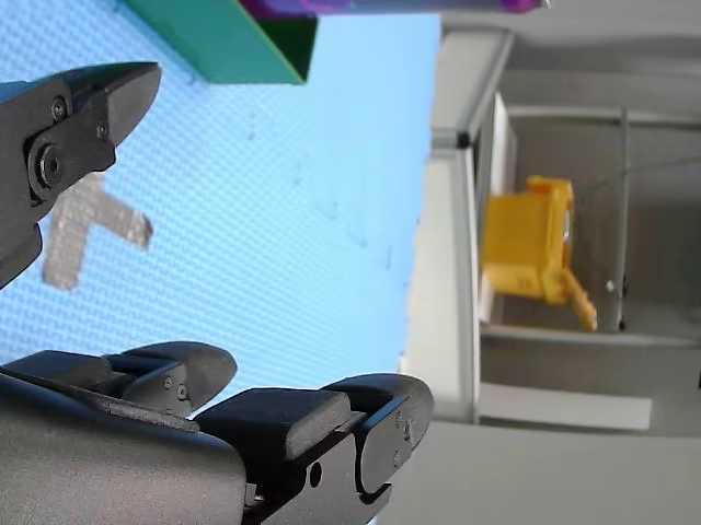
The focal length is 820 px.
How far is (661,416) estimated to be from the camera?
6.351 ft

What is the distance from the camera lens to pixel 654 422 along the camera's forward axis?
193.8 cm

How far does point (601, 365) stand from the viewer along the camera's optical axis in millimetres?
2065

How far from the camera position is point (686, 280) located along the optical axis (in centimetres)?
201.9

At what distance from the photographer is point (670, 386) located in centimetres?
194.6

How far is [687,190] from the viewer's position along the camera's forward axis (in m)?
2.096

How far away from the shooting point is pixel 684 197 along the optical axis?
209.6 centimetres

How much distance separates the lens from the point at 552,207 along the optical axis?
172.3 cm

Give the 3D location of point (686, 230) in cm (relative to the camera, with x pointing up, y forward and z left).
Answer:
(-0.3, 206.4, -104.0)

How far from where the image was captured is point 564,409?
80.51 inches
